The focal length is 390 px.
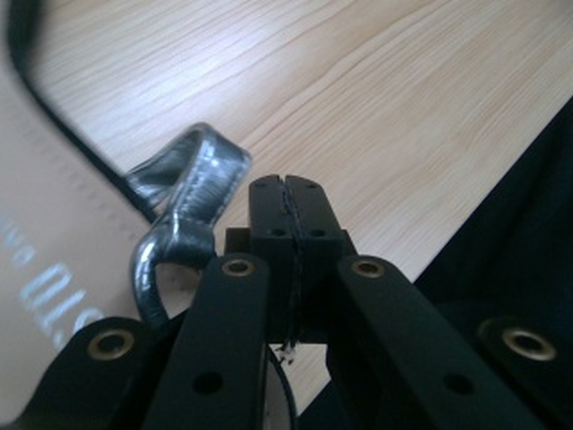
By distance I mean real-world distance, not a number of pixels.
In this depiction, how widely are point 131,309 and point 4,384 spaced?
0.128 feet

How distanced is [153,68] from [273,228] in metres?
0.083

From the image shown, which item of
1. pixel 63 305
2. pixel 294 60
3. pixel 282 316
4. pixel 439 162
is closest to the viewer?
pixel 282 316

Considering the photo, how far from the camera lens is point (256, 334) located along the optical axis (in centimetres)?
6.0

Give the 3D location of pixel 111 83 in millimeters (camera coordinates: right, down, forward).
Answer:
(-59, -44, 126)

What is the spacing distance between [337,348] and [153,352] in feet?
0.131

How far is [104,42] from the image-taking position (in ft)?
0.417

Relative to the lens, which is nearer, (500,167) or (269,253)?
(269,253)

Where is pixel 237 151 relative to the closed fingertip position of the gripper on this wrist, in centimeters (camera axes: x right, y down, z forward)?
(-1.2, -1.6, 1.8)

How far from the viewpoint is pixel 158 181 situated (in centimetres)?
12.3

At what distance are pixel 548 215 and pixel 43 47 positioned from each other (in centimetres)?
25.6

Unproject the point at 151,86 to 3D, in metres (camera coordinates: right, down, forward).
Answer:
(-0.047, -0.045, 0.131)

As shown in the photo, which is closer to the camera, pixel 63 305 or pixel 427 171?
pixel 63 305

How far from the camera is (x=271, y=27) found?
0.512 feet

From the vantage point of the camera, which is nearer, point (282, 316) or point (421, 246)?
point (282, 316)

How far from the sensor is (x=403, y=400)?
54 mm

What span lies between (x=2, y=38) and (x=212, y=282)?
10.9cm

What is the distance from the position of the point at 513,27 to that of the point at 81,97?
0.224 meters

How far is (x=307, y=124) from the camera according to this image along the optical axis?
0.156m

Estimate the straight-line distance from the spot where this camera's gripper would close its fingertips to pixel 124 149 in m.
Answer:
0.055

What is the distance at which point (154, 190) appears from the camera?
0.123 meters

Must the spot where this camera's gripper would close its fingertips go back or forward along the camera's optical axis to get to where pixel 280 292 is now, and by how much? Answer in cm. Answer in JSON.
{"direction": "back", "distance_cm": 2.1}

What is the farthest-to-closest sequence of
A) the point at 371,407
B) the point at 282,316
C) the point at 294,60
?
the point at 294,60 → the point at 282,316 → the point at 371,407

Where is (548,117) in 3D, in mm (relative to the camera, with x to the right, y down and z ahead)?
(141, -53, 221)

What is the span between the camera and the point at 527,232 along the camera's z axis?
8.95 inches

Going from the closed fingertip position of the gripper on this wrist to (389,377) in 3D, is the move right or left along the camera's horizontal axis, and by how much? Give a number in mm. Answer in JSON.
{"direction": "right", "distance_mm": 19}

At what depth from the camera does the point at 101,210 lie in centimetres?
11.9
